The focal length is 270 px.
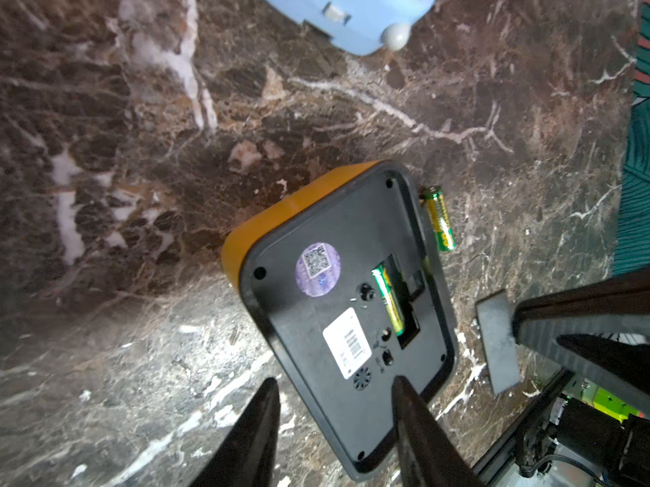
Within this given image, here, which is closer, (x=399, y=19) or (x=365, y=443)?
(x=399, y=19)

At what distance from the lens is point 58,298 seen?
0.358 feet

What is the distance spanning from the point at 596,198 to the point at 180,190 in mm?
539

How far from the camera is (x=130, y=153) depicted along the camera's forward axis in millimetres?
113

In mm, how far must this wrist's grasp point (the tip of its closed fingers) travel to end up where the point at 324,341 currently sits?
35

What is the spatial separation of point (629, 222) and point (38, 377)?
78.9cm

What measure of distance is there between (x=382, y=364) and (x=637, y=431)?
0.41 meters

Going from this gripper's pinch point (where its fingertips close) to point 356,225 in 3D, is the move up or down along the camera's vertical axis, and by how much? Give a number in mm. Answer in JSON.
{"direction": "up", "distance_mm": 56}

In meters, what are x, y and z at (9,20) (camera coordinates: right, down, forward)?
(-0.104, -0.069, 0.092)

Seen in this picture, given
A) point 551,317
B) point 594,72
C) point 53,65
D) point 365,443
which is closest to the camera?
point 53,65

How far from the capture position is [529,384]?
13.97 inches

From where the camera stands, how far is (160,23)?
0.364ft

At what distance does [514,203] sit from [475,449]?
256 mm

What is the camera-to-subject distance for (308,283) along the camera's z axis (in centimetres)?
12.2

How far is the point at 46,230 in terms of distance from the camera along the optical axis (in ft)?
0.34

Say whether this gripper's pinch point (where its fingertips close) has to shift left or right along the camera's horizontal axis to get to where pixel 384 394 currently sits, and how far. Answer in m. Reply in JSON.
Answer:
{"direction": "right", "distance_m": 0.031}

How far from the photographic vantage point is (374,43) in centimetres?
13.3

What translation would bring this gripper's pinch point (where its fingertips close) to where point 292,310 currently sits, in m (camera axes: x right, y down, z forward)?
(-0.017, -0.021, 0.024)

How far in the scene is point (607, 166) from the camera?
1.292 ft

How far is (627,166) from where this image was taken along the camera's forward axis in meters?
0.48

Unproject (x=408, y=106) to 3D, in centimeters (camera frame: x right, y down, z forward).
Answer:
(5.7, -8.8, 18.3)

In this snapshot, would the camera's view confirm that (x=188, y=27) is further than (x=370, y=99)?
No

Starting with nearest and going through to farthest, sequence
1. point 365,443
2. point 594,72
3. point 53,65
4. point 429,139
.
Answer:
point 53,65, point 365,443, point 429,139, point 594,72

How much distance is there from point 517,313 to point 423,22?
0.18 metres

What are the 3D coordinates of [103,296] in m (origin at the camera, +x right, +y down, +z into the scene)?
(-0.091, 0.020, 0.116)

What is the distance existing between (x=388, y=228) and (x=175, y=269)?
0.10m
